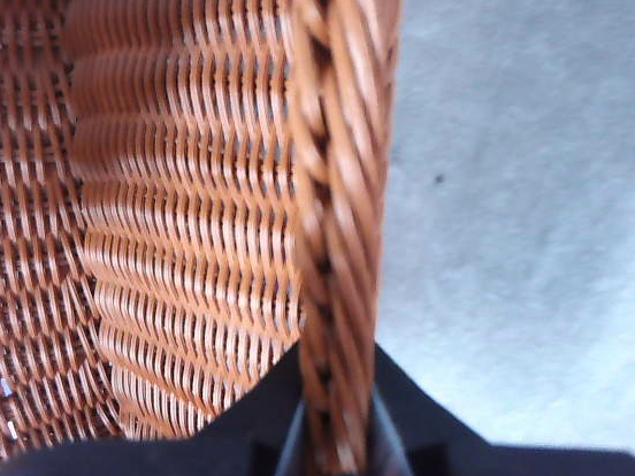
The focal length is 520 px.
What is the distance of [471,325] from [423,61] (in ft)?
0.451

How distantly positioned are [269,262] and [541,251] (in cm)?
14.5

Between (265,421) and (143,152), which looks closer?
(265,421)

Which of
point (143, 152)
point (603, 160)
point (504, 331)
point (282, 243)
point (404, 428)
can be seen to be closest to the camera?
point (404, 428)

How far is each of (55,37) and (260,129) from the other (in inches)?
5.04

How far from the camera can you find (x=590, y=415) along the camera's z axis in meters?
0.262

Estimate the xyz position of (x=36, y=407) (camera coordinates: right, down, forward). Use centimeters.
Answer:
(-12.4, 7.5, 23.6)

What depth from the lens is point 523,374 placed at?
10.54 inches

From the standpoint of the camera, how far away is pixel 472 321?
0.889ft

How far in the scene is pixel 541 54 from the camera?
23.1 centimetres

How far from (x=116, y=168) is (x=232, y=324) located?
87 mm

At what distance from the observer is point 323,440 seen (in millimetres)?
99

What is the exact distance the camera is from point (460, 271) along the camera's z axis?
0.267m

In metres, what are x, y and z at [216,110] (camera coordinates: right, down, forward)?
(-0.035, -0.045, 0.185)

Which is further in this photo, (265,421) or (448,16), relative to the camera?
(448,16)

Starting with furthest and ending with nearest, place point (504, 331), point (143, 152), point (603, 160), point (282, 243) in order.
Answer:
1. point (504, 331)
2. point (603, 160)
3. point (143, 152)
4. point (282, 243)

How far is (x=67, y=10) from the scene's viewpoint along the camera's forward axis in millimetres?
234

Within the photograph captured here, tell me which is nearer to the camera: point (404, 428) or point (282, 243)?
point (404, 428)

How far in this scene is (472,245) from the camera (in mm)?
261

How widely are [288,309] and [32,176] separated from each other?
0.139m

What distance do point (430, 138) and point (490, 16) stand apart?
2.36 inches

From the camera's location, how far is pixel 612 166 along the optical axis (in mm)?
232

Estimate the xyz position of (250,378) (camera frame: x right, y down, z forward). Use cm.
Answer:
(-2.4, 5.1, 18.9)
